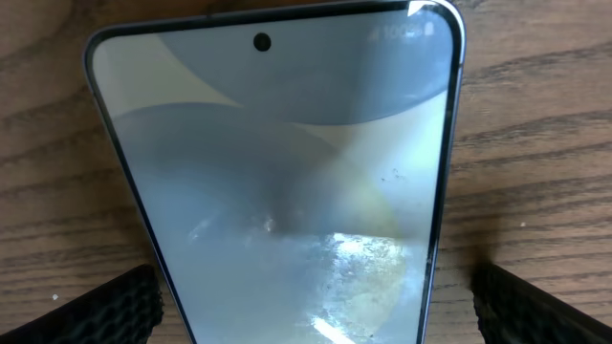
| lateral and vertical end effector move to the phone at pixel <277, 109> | Left 5 millimetres, up 56 millimetres |
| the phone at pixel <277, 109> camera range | 64 millimetres |
